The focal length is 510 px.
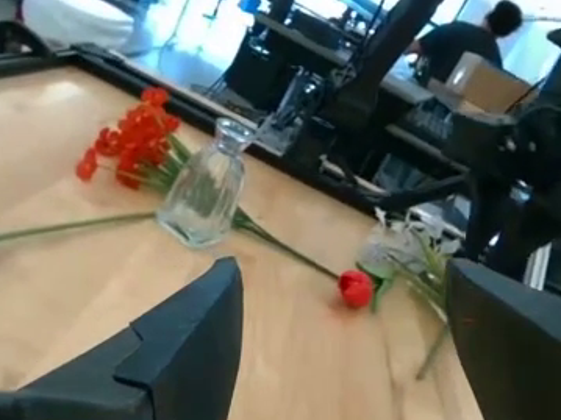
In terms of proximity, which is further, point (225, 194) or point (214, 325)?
point (225, 194)

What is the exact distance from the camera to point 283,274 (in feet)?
1.652

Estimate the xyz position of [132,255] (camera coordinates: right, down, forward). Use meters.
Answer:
(-0.120, 0.037, 0.415)

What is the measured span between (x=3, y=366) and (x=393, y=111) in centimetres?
108.6

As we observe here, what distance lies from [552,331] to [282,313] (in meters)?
0.382

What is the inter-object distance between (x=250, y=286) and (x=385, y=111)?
0.871m

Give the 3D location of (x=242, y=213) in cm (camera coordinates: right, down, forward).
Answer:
(-4.2, 0.3, 56.9)

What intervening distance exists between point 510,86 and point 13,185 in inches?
89.16

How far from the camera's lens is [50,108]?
581mm

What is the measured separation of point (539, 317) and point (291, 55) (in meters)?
1.294

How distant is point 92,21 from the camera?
91.63 inches

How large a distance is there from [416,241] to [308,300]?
0.192m

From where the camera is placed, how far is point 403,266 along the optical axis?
2.028ft

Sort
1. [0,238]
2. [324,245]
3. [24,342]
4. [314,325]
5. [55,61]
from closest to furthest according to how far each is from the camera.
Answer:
[24,342] → [0,238] → [314,325] → [324,245] → [55,61]

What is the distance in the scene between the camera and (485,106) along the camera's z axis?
2.277m

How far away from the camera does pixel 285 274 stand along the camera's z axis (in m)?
0.505

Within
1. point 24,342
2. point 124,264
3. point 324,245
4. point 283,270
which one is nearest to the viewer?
point 24,342

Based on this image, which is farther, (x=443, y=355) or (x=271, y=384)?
(x=443, y=355)

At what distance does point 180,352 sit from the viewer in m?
0.068

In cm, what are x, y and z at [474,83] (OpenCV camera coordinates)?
(87.9, -57.3, 225.5)

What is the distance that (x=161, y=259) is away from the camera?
1.408 feet

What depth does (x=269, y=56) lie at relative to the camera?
4.482 feet

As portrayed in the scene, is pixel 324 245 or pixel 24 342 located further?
pixel 324 245
